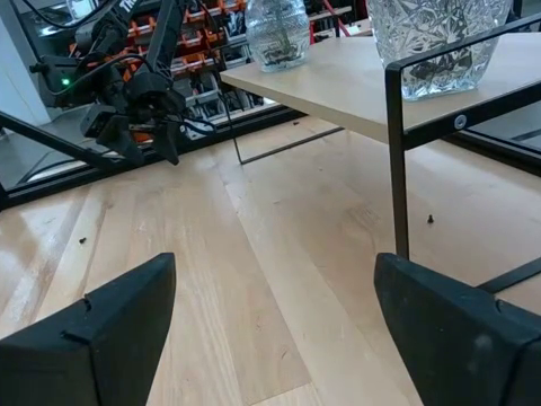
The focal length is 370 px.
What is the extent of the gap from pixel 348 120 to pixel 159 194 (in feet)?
1.338

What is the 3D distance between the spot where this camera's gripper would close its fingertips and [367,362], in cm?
17.4

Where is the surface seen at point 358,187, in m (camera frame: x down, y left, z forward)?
(-0.019, -0.106, 0.456)

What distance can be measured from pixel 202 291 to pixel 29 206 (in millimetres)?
512

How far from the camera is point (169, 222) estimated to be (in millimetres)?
480

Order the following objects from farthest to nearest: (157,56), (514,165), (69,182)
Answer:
(69,182)
(157,56)
(514,165)

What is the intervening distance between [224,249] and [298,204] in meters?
0.110

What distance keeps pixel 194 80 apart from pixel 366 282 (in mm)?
2141

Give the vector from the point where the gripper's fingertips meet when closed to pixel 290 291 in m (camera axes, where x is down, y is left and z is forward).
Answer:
(0.059, -0.016, 0.212)

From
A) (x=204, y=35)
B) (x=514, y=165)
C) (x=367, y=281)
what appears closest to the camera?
(x=367, y=281)

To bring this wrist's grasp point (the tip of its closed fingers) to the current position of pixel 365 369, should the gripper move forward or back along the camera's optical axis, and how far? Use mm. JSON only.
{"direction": "forward", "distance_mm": 133}

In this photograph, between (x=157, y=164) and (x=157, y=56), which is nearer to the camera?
(x=157, y=56)

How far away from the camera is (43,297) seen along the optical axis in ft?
1.257

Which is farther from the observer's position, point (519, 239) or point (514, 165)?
point (514, 165)

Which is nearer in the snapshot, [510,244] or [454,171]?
[510,244]

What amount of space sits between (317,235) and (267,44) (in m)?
0.234

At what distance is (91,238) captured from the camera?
0.484m

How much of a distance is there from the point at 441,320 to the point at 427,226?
307mm

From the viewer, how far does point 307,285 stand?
0.324 meters

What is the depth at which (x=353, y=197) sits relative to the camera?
44.0cm

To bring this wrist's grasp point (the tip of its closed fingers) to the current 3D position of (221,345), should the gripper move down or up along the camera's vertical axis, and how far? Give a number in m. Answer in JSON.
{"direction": "down", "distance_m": 0.093}

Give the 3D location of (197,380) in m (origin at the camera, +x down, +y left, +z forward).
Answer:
(0.128, 0.053, 0.257)

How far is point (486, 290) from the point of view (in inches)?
11.08

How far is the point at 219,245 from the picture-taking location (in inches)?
16.01

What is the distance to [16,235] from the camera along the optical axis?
551 millimetres

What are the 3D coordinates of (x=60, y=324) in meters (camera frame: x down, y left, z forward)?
(0.021, 0.037, 0.060)

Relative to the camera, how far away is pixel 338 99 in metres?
0.270
